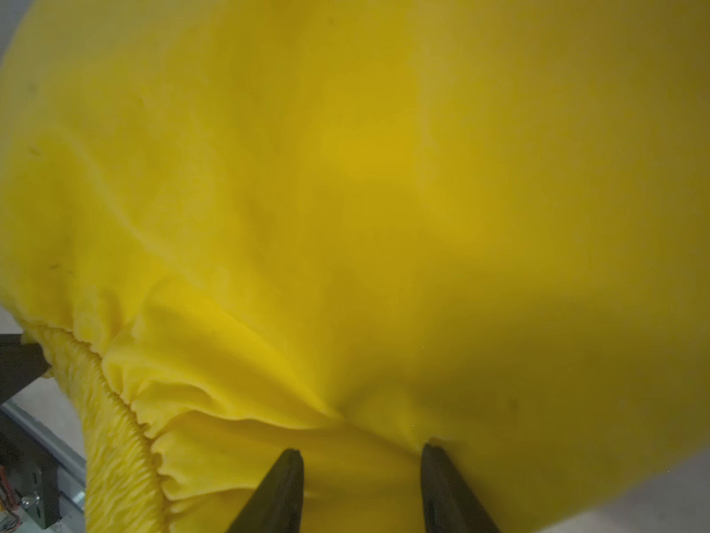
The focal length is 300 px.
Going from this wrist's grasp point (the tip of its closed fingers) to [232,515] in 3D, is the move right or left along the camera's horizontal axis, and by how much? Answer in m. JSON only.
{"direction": "left", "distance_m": 0.054}

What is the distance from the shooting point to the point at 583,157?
3.10 inches

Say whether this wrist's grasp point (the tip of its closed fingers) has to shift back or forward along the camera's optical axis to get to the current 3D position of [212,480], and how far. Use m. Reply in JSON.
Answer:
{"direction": "forward", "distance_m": 0.023}

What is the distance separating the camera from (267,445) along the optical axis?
0.383ft

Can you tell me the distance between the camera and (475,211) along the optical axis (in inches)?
3.47

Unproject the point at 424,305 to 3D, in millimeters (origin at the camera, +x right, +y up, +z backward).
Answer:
(23, -12, -98)

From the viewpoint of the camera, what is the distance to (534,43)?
0.253ft

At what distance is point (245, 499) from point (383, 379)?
0.08m

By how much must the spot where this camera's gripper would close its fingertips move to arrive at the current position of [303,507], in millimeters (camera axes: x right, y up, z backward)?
(-21, -24, -9)

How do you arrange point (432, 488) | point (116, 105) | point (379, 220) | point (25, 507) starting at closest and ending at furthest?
point (432, 488) < point (379, 220) < point (116, 105) < point (25, 507)

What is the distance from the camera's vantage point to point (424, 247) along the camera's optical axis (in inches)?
3.72

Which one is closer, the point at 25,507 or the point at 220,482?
the point at 220,482

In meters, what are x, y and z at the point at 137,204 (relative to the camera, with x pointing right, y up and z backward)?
(-0.089, 0.024, -0.126)

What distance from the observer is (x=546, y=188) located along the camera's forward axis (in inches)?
3.24

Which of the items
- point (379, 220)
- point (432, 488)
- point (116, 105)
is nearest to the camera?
point (432, 488)

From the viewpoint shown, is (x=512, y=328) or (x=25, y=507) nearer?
(x=512, y=328)

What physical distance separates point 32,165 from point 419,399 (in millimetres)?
211

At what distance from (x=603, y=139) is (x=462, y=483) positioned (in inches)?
3.52

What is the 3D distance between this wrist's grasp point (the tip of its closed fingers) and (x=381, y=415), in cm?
1.3

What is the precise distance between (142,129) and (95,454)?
141 mm

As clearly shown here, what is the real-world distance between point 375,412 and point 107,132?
0.504 feet

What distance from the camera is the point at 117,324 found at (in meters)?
0.14

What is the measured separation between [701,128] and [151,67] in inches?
6.63

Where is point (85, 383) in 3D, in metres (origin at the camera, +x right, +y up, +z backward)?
(-0.132, -0.053, -0.148)

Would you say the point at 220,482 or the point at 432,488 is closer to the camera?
the point at 432,488

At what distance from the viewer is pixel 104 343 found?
14.3 cm

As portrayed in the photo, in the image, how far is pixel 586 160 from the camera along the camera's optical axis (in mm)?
79
